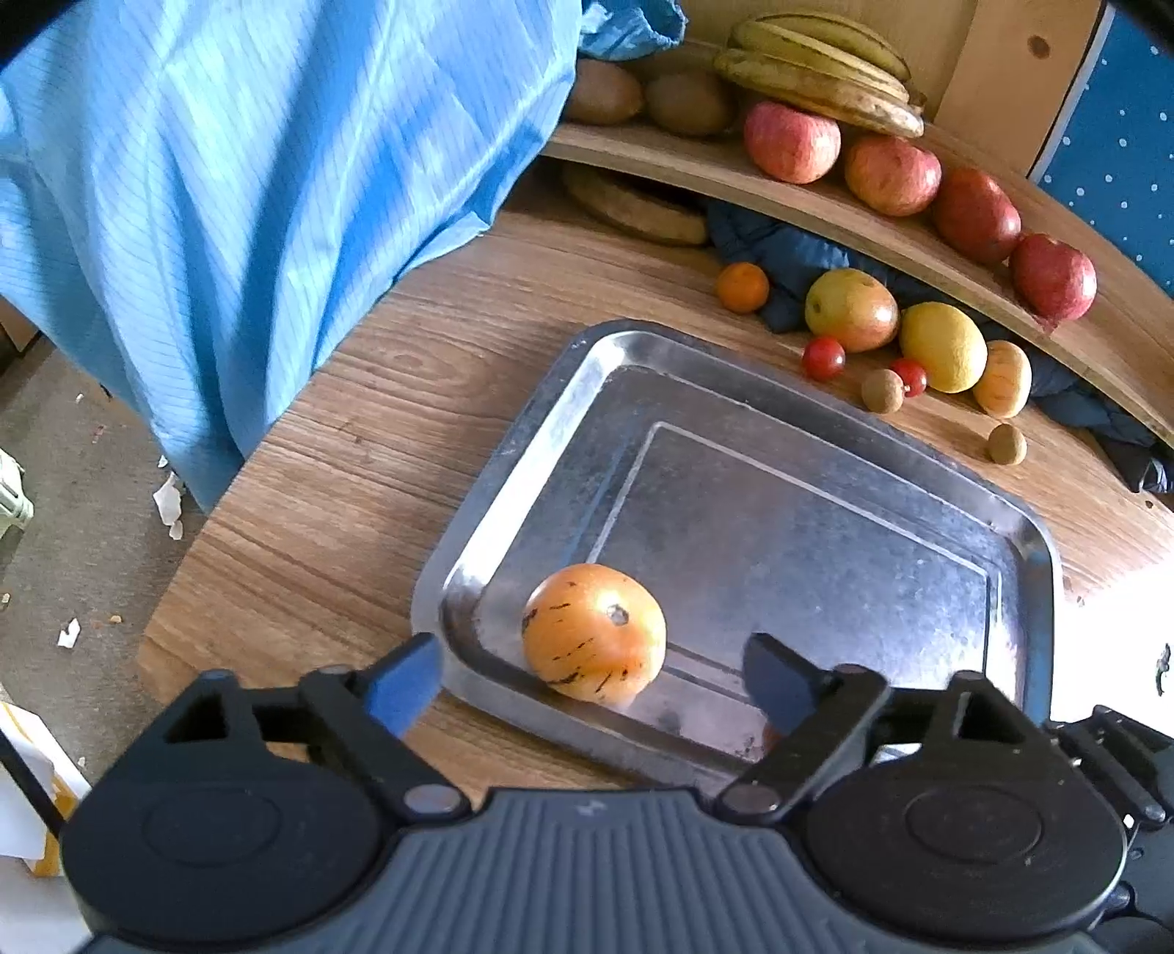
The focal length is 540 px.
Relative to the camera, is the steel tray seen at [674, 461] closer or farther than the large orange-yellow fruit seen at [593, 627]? farther
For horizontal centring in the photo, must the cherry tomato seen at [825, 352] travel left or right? left
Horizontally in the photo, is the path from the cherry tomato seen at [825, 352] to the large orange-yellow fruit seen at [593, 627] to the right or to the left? left
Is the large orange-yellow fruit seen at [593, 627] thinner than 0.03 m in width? no
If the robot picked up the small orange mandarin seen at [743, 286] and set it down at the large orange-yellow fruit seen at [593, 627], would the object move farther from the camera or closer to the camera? closer
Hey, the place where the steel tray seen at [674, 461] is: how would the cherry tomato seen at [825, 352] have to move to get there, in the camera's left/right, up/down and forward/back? left 0.092 m, down 0.065 m and back 0.032 m
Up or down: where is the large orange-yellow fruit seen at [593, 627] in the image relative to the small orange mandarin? down
